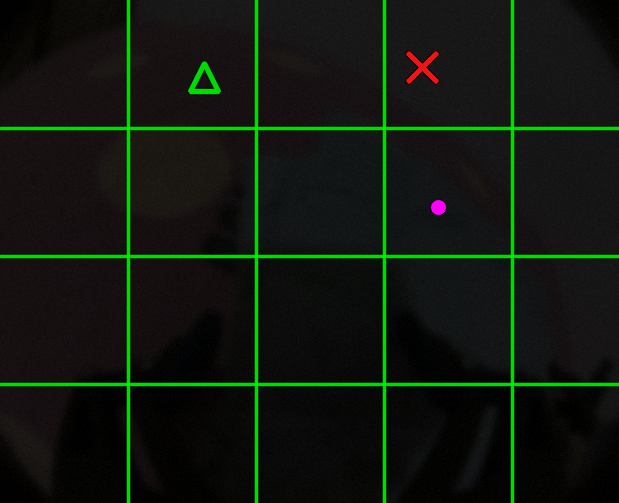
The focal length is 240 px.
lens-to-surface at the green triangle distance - 213 mm
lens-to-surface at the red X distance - 353 mm
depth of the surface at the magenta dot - 183 mm
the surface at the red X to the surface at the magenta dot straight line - 414 mm
